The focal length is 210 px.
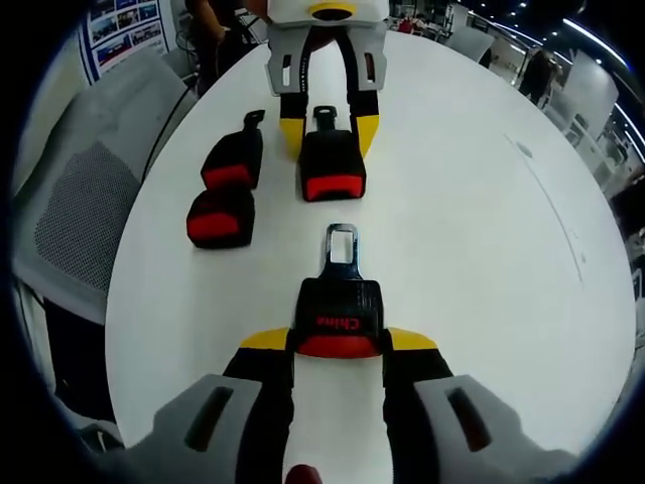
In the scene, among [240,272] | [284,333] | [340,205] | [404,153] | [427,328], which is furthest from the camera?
[404,153]

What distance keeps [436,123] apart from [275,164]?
0.237 metres

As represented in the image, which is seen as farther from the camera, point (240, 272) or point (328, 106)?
point (328, 106)

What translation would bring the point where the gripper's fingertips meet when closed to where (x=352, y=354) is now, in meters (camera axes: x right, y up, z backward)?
(0.008, 0.000, 0.020)

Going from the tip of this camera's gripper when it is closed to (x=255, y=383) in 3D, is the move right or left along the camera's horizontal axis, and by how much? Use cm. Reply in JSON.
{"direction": "left", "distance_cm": 2.9}

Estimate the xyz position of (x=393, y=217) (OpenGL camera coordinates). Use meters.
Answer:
(0.053, 0.020, -0.170)

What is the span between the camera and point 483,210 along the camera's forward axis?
0.579ft

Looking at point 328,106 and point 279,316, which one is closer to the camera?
point 279,316

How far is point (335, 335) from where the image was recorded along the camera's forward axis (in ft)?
0.349

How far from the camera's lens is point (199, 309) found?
0.133m

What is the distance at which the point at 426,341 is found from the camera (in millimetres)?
87

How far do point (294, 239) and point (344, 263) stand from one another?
43 millimetres

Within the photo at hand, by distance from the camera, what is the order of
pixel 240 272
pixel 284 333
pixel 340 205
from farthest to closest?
1. pixel 340 205
2. pixel 240 272
3. pixel 284 333

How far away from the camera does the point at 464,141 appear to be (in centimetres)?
23.4

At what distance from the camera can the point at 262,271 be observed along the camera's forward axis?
14.8 cm

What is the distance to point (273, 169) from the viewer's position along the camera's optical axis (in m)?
0.197

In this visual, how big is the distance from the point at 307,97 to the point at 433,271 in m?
0.169

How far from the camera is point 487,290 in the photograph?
13.7 cm

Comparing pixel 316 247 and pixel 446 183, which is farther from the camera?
pixel 446 183

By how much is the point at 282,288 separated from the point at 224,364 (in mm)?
70

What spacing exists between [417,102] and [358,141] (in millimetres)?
221

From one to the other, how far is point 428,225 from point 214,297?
17.9cm

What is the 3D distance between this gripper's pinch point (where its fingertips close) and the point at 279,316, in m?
0.040

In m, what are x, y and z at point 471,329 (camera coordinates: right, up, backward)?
(0.105, -0.065, -0.124)

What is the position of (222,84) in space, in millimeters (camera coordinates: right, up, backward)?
(-253, 371, -358)

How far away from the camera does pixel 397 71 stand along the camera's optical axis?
0.368 metres

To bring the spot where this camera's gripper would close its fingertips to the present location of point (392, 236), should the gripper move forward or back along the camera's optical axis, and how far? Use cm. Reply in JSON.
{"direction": "forward", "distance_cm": 3.6}
